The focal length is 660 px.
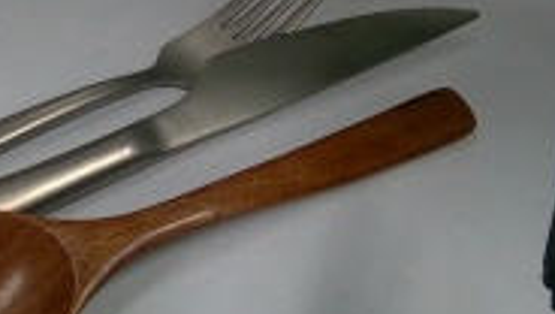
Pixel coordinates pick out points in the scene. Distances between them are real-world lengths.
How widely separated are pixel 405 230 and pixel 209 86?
0.205ft

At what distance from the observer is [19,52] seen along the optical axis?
0.588ft

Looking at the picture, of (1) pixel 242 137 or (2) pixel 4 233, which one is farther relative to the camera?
(1) pixel 242 137

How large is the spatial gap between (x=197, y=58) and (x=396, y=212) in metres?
0.069

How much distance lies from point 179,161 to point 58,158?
31 mm

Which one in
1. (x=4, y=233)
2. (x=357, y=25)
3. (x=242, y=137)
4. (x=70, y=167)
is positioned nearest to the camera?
(x=4, y=233)

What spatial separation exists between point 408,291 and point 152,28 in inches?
4.12

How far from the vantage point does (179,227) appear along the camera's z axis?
0.146m

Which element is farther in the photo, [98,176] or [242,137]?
[242,137]

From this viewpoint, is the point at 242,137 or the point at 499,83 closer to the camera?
the point at 242,137

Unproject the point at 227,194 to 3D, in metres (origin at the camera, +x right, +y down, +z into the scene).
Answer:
(-0.012, 0.009, 0.154)

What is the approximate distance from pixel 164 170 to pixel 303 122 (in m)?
0.043

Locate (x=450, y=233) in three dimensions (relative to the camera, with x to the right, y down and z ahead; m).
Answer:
(0.042, 0.019, 0.174)

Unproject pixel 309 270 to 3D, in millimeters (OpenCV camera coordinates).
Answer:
(7, 26, 157)

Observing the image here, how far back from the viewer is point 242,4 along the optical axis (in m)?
0.213

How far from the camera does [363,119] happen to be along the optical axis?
0.192m

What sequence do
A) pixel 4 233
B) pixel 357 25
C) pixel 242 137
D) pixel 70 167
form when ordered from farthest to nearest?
1. pixel 357 25
2. pixel 242 137
3. pixel 70 167
4. pixel 4 233

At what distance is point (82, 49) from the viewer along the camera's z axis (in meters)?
0.186

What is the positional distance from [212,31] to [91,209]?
74 millimetres

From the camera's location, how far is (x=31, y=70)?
0.578 ft

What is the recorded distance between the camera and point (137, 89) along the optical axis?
177 mm

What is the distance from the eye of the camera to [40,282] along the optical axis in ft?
0.421

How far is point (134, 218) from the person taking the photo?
0.142 metres
